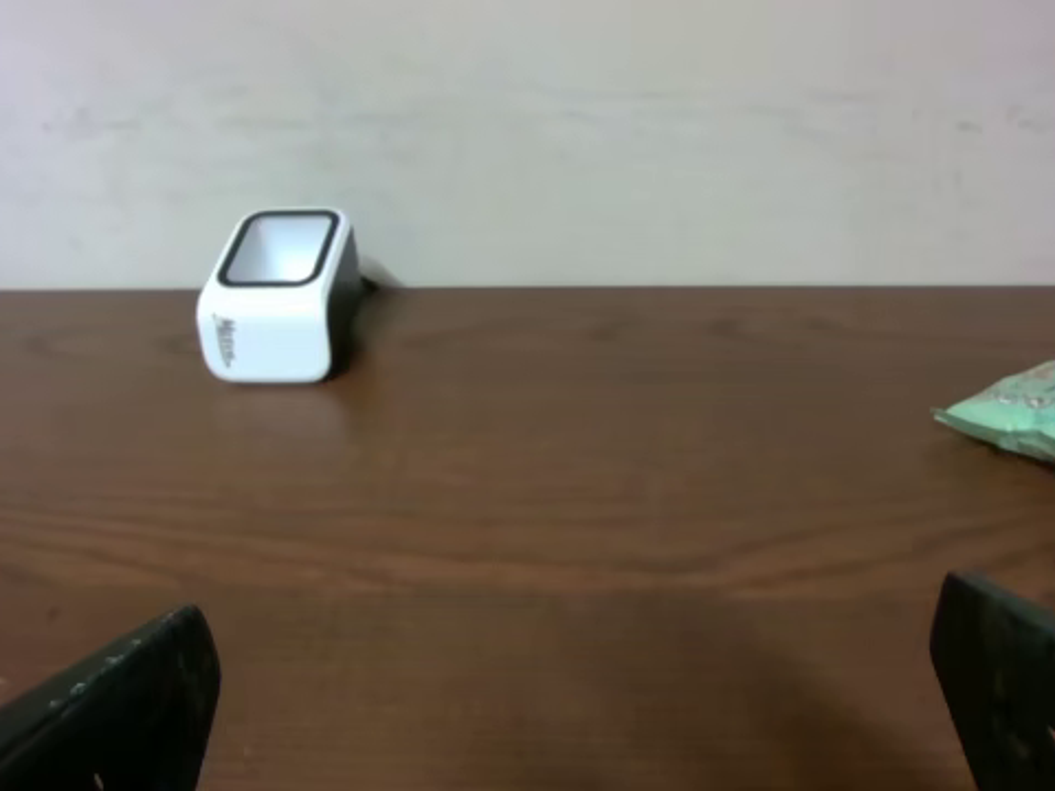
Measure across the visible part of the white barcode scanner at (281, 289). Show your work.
True size ≈ 12.4 cm
Edges: (281, 209), (281, 381)
Size in pixels = 381 − 209 = 172 px
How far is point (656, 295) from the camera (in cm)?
59.3
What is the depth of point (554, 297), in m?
0.597
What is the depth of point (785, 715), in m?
0.265
